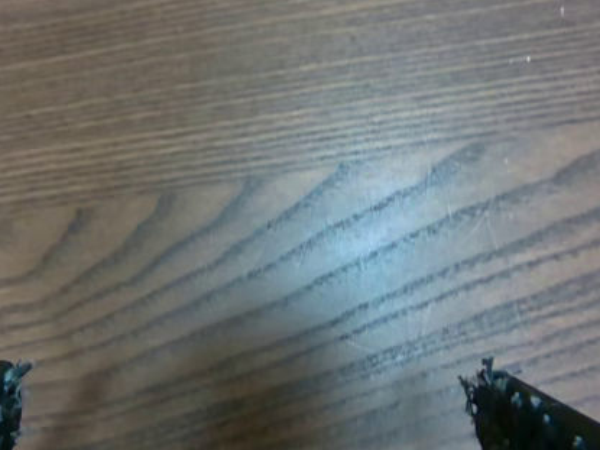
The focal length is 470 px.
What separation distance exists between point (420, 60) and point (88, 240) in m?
0.136

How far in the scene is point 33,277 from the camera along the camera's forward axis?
0.514ft

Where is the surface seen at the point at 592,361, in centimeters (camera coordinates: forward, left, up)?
(15.3, -9.0, -4.2)

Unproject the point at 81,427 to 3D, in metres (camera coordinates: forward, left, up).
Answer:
(0.146, 0.071, -0.066)

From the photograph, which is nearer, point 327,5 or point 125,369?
point 125,369

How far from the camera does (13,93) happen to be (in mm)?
172

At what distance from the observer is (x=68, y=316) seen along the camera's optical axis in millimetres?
154

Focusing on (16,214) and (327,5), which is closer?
(16,214)

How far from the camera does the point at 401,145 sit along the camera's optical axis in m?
0.169

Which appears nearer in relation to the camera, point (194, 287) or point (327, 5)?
point (194, 287)

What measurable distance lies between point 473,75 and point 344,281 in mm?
88

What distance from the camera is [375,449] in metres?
0.146

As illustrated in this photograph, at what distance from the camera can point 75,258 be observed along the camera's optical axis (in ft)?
0.520

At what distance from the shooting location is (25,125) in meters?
0.169

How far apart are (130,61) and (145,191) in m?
0.054

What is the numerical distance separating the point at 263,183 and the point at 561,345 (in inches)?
4.26

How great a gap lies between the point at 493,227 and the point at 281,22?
10.8 centimetres

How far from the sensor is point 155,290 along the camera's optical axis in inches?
6.16

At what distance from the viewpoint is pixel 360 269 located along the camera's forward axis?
15.9 centimetres

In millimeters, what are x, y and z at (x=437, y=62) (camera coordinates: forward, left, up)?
(176, -50, 59)

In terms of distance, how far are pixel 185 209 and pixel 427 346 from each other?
0.092 meters
